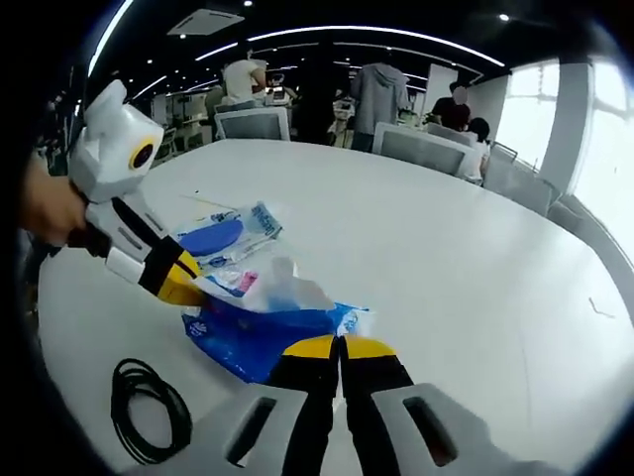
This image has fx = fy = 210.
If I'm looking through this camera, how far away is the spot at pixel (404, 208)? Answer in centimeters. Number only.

45.3

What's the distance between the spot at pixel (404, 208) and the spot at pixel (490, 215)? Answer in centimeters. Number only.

32.1

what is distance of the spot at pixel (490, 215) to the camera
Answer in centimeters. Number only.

50.6

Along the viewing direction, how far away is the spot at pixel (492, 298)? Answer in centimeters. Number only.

25.9

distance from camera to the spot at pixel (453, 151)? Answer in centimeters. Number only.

73.2

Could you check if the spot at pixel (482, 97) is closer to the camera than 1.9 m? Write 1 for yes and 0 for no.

0

